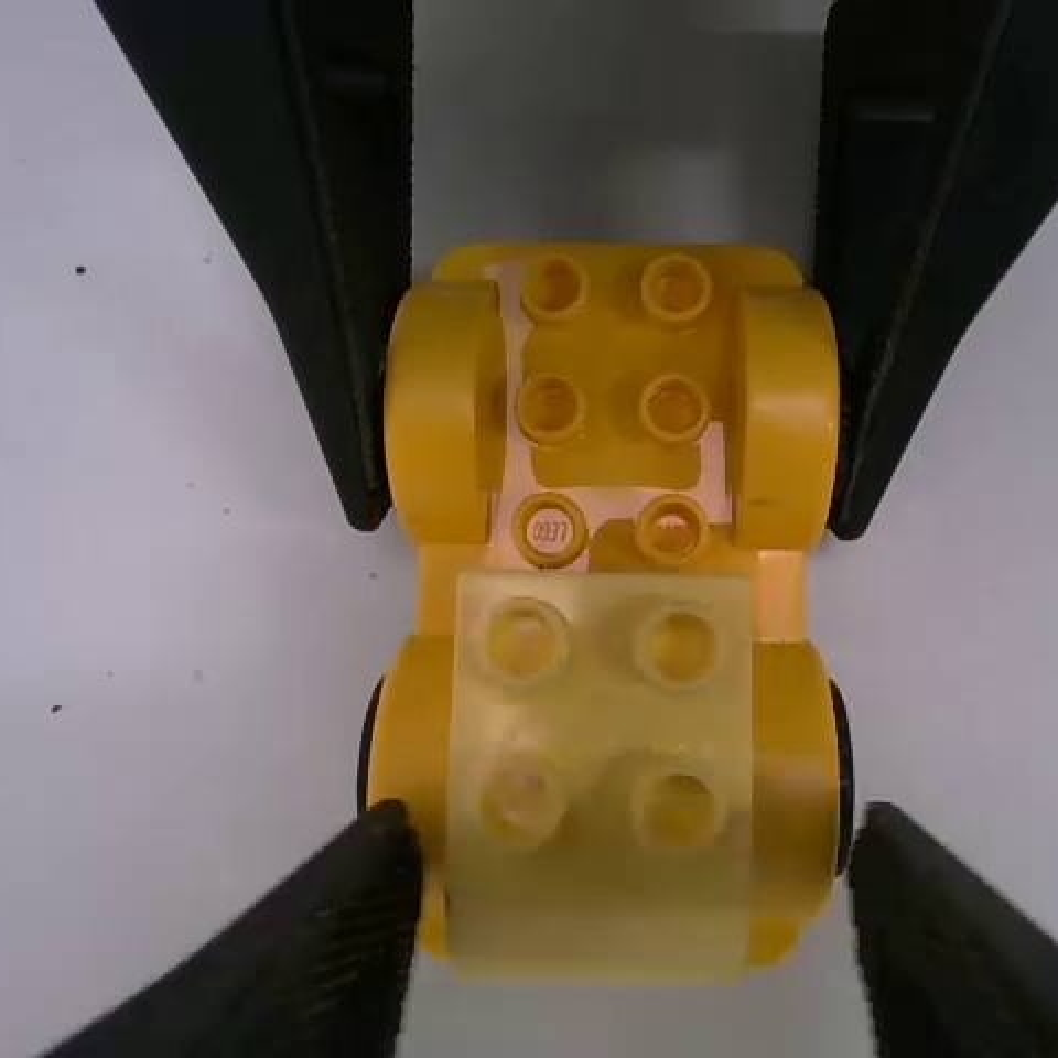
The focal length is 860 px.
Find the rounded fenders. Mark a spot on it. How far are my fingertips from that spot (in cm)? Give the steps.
Where the fingertips would meet: at (631, 849), depth: about 9.5 cm
Rounded fenders: at (444, 419), depth: about 10.1 cm
Ahead = object depth - fingertip depth = 10.1 - 9.5 = 0.6 cm
Right of the fingertips: about -2.2 cm
Down from the fingertips: about -4.8 cm
Total distance = sqrt(ahead^2 + right^2 + down^2) = sqrt(0.6^2 + (-2.2)^2 + (-4.8)^2) = 5.3 cm
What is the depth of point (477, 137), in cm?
14.1
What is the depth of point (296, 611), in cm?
13.5
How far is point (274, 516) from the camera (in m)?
0.136
